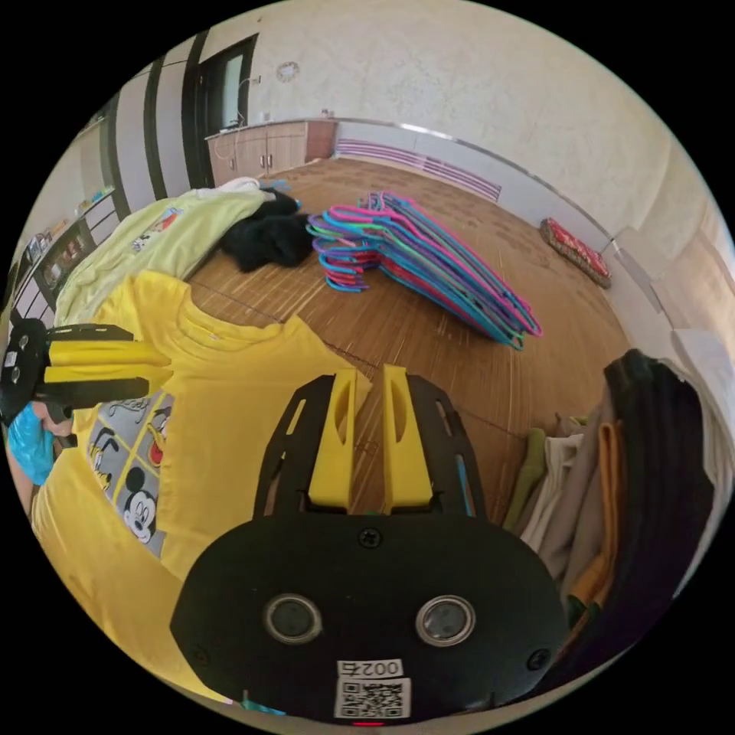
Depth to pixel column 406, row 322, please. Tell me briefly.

0.369 meters, roughly.

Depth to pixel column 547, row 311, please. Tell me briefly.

0.519 meters, roughly.

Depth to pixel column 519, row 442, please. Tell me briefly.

0.286 meters, roughly.

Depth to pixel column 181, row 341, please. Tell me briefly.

0.277 meters, roughly.

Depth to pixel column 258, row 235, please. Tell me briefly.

0.348 meters, roughly.

